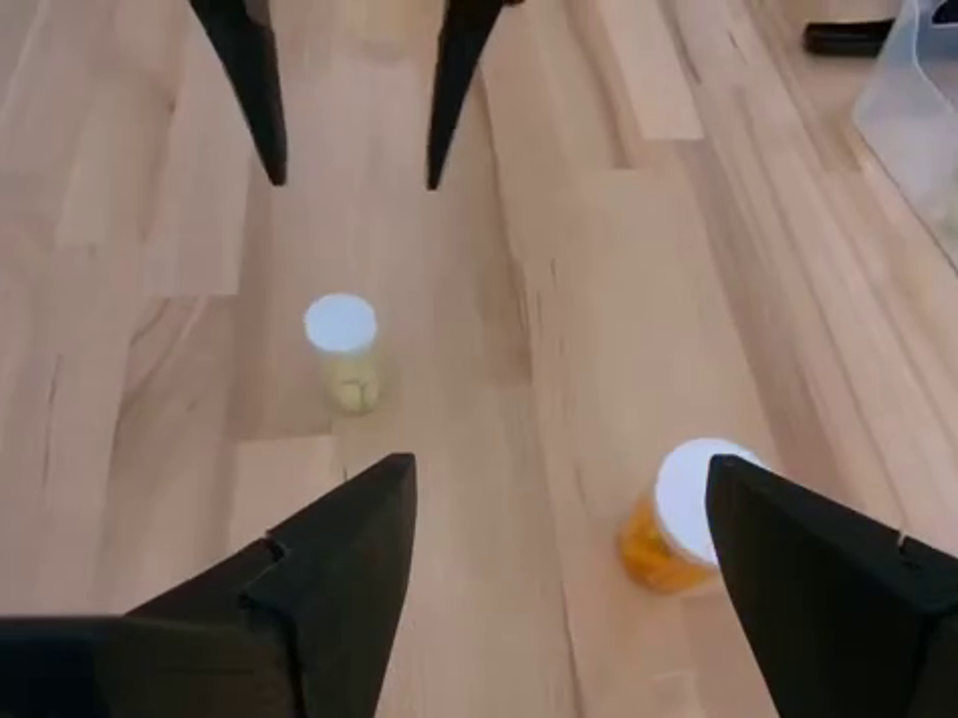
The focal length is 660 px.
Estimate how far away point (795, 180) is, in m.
0.399
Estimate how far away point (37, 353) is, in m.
0.294
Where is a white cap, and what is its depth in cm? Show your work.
Location: (684, 470)
Edge pixels: (674, 549), (722, 440)
Apparent size = √((722 − 674)² + (549 − 440)²) = 119 px
Physical size ≈ 4.3 cm
Distance from the camera = focal length × physical size ÷ apparent size = 660 × 4.3 ÷ 119 = 23.8 cm
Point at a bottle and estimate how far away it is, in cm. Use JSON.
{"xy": [339, 315], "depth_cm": 25.0}
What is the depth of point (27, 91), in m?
0.374
